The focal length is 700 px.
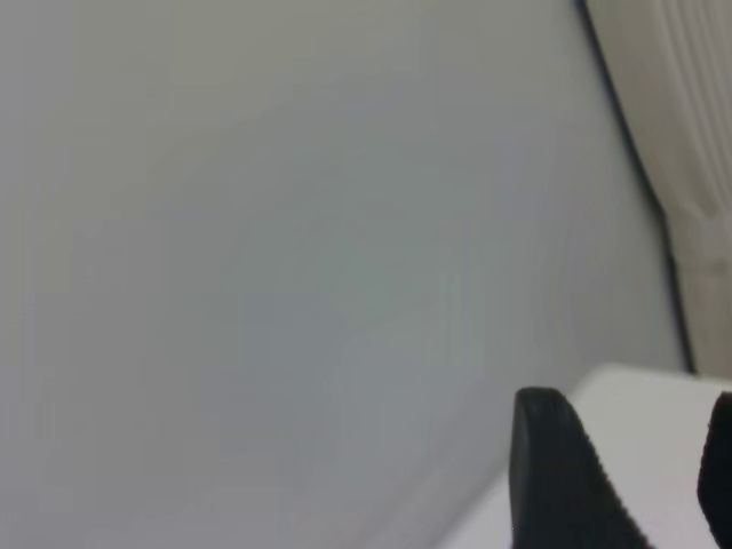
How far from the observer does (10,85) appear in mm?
508

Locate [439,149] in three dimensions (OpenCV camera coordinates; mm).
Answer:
(73, -146, 766)

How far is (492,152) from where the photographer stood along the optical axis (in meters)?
0.812

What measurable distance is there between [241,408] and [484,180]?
1.246ft

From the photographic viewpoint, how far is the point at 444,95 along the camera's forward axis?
29.71 inches

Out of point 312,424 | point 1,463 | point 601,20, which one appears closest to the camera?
point 1,463

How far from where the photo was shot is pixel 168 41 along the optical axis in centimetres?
57.2

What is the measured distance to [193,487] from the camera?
0.638 meters

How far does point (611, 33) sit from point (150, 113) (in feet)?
2.161

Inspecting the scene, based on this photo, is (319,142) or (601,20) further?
(601,20)

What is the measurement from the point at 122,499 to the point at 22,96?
33.2 centimetres

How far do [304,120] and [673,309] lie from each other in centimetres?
73.2

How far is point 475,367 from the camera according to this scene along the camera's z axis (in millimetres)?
849

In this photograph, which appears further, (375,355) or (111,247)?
(375,355)

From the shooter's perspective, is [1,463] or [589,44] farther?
[589,44]

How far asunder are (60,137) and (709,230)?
91.1cm

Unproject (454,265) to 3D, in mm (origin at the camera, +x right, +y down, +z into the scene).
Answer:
(93, -19, 800)

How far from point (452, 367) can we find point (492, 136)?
10.74 inches

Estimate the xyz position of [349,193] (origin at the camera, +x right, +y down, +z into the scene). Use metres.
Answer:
(-0.024, -0.089, 0.700)

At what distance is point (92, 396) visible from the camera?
0.566 m

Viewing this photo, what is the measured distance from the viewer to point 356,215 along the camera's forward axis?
2.321ft

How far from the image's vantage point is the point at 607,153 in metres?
0.943

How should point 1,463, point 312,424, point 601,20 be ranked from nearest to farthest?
1. point 1,463
2. point 312,424
3. point 601,20
